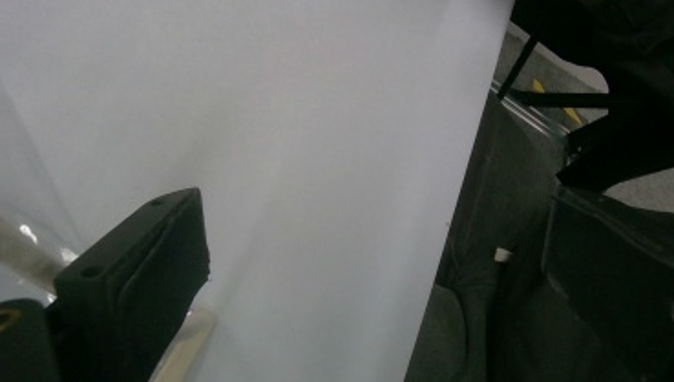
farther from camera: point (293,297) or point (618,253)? point (293,297)
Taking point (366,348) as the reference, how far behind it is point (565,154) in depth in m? 1.195
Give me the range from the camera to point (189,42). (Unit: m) 0.232
